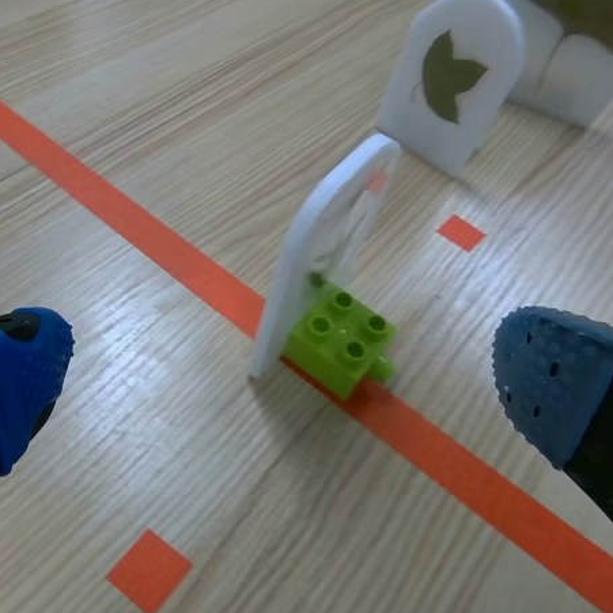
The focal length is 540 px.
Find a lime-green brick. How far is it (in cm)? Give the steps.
Location: (340, 339)
Opposite edges: (303, 317), (389, 378)
Apparent span = √((389 - 303)² + (378 - 317)²) = 105 px
Actual span ≈ 4.1 cm
Depth = focal length · actual span / apparent span = 540 · 4.1 / 105 = 21.1 cm
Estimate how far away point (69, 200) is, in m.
0.268
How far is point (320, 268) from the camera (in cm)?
18.4
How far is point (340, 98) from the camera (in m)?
0.337
